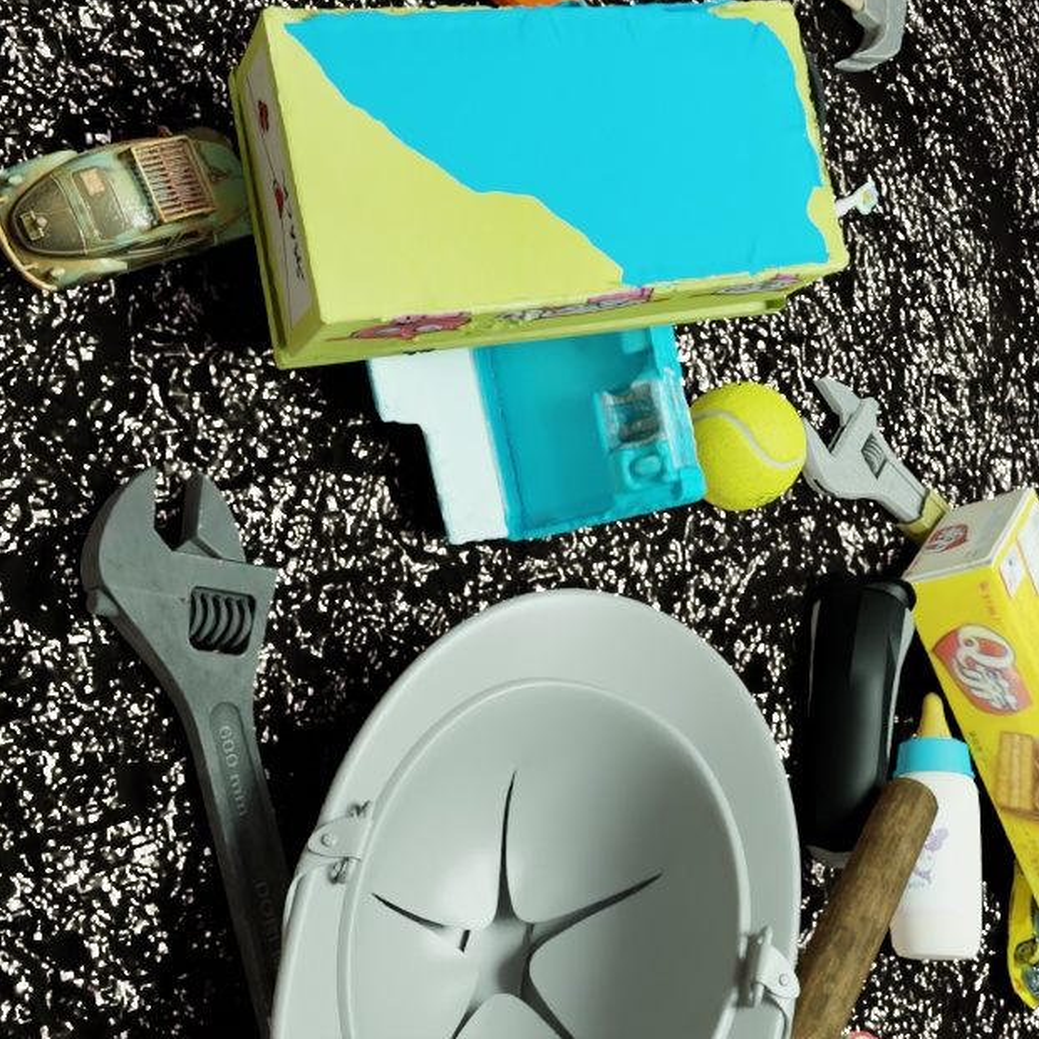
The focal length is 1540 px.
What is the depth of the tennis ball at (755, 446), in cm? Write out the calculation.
Edge pixels: (747, 381), (747, 510)
Physical size ≈ 6.6 cm
Size in the image = 510 - 381 = 129 px
Distance from the camera = focal length × physical size / size in the image = 1540 × 6.6 / 129 = 78.8 cm
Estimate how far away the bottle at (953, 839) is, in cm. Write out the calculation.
Edge pixels: (938, 695), (930, 959)
Physical size ≈ 14.8 cm
Size in the image = √((938 - 930)² + (959 - 695)²) = 264 px
Distance from the camera = focal length × physical size / size in the image = 1540 × 14.8 / 264 = 86.3 cm
